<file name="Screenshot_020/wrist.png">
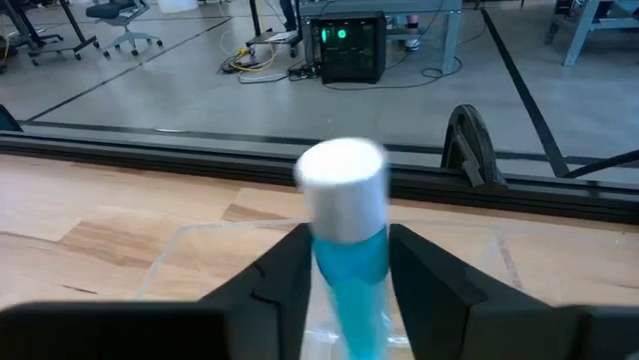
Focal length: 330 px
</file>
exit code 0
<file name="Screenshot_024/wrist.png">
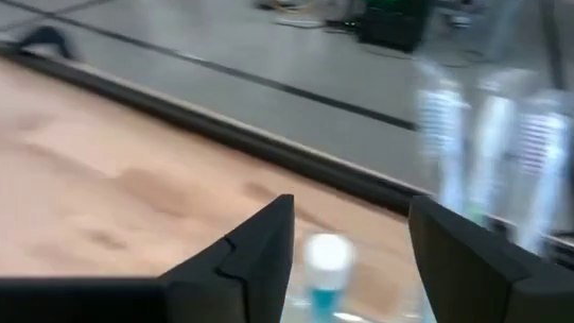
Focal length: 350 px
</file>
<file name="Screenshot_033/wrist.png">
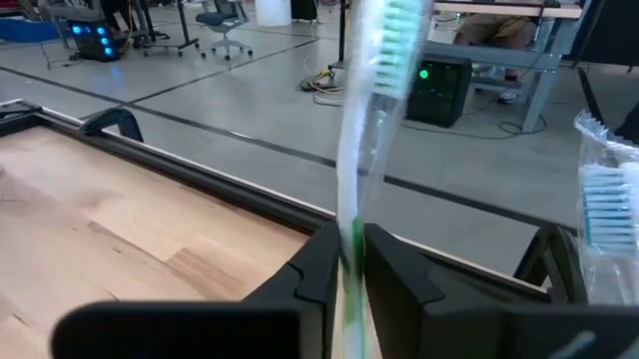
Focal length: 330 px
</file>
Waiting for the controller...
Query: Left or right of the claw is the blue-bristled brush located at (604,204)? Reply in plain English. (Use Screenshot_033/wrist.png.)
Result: Compared with the jaws, the blue-bristled brush located at (604,204) is off to the right.
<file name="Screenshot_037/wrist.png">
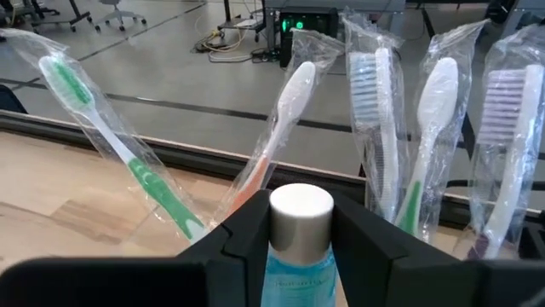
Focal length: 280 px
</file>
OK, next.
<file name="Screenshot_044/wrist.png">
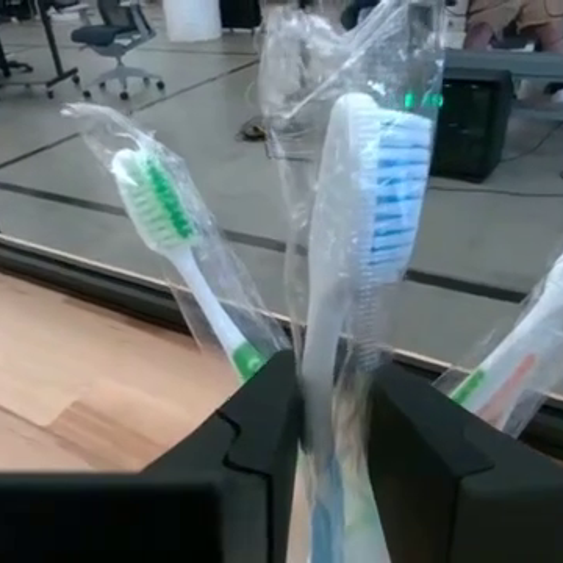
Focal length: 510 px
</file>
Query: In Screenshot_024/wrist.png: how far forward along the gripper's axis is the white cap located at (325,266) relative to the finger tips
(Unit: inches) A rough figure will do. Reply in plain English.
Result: Along the tool axis, the white cap located at (325,266) sits beyond the tool tip by 2in.
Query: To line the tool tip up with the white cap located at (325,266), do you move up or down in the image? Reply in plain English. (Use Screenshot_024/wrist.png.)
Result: Seen from the hand camera, aiming at the white cap located at (325,266) calls for a shift down.
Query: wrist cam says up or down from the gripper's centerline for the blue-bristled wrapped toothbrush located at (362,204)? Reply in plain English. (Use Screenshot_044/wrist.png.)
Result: The gripper, to aim squarely at the blue-bristled wrapped toothbrush located at (362,204), must move in the image up.
